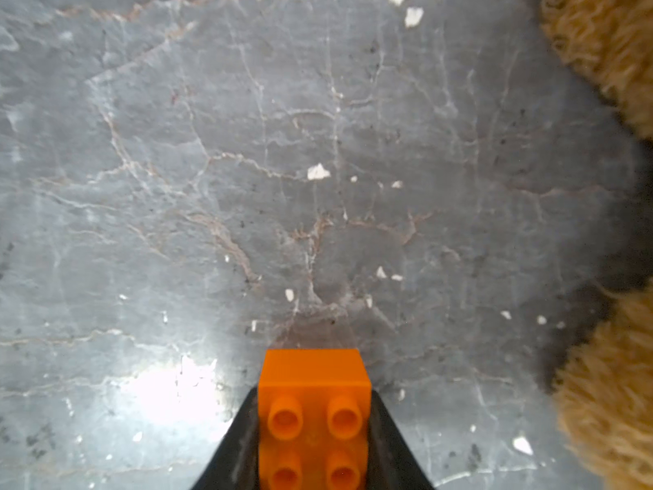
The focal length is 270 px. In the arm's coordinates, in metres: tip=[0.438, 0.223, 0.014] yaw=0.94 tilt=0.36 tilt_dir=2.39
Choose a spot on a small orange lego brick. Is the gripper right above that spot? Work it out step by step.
Small orange lego brick: pixel (314, 406)
Spot straight below the gripper: (318, 402)
Gap right in the image: about -0.002 m
Gap up in the image: about 0.012 m
Image right, in the arm's axes = (cos(yaw), sin(yaw)) = (cos(0.94), sin(0.94)) = (0.590, 0.808)
Image up, in the arm's axes = (-sin(yaw), cos(yaw)) = (-0.808, 0.590)
Move = gap right * image right + gap up * image up = -0.002 * (0.590, 0.808) + 0.012 * (-0.808, 0.590) = (-0.011, 0.005) m
Target = tip + move = (0.438, 0.223) + (-0.011, 0.005) = (0.427, 0.228) m
Distance to move = sqrt((-0.011)^2 + 0.005^2) = 0.012 m
Lined up (within 0.02 m)? 0.012 < 0.02, so yes
